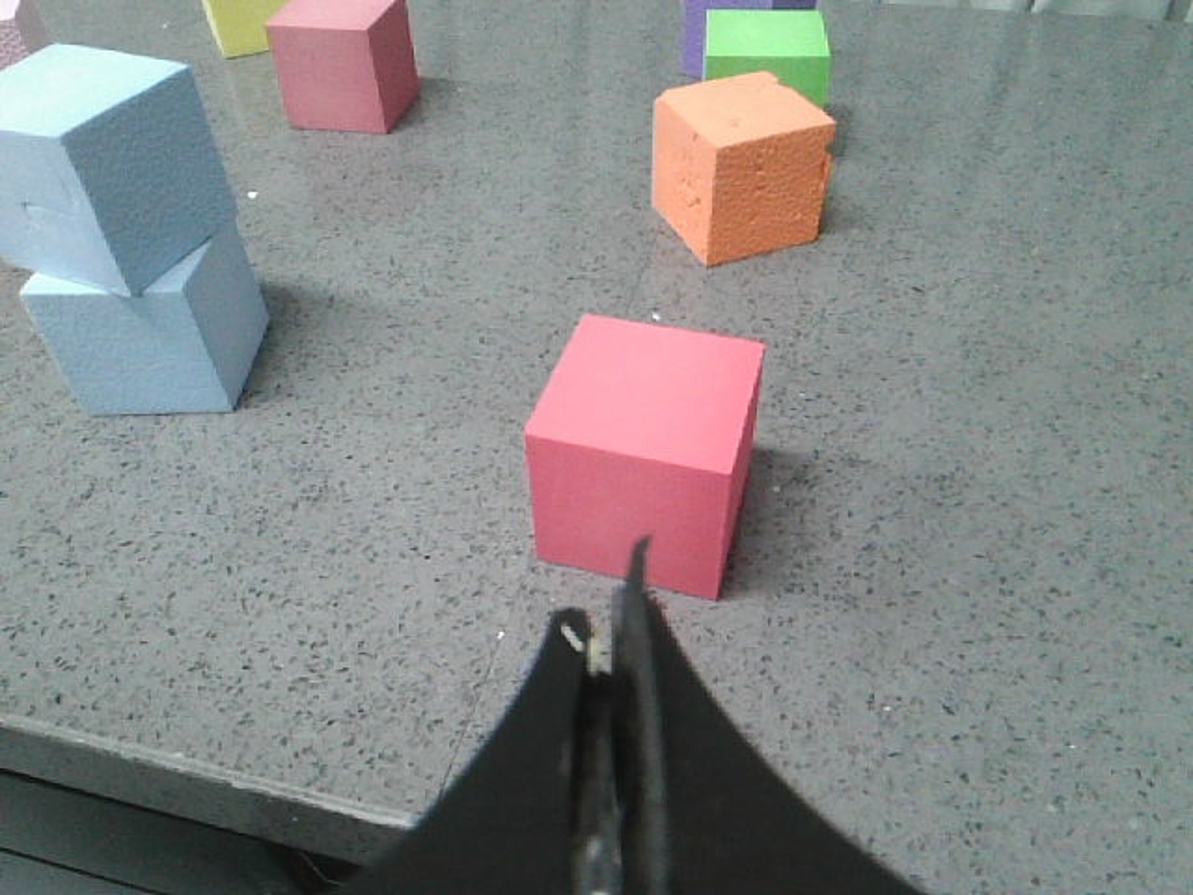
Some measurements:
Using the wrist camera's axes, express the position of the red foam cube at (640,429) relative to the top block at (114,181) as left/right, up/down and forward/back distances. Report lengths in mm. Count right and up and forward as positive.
(+171, -81, -37)
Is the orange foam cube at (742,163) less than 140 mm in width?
Yes
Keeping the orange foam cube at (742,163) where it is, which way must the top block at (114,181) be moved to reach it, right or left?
right
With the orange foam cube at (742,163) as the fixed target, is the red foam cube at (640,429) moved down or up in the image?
up
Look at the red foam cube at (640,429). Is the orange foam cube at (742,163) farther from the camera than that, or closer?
farther
